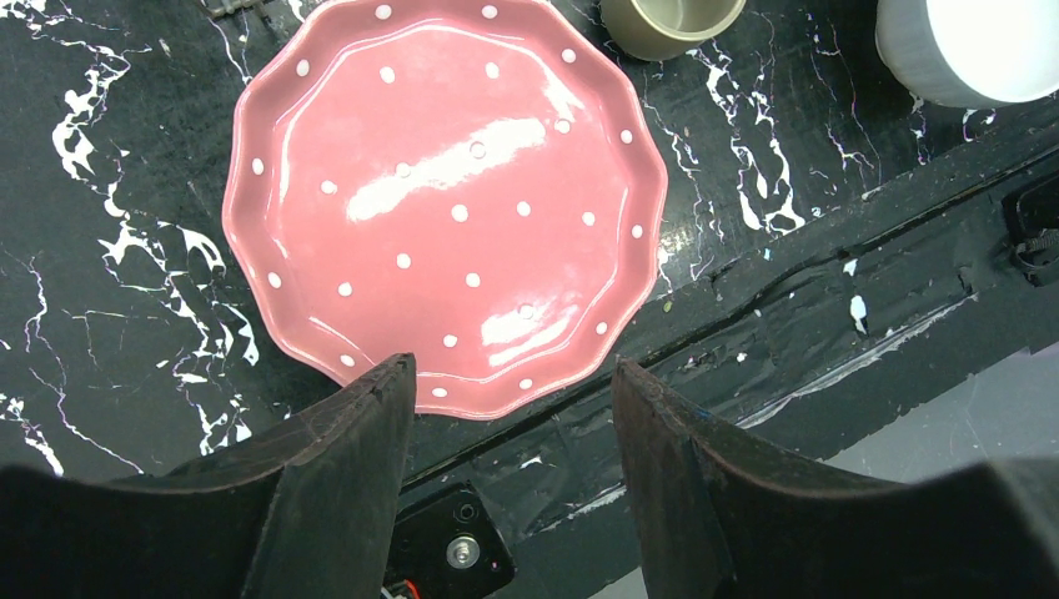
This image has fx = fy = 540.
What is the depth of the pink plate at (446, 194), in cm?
23.8
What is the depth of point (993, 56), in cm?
28.3
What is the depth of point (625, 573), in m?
0.34
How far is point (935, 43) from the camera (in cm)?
27.3
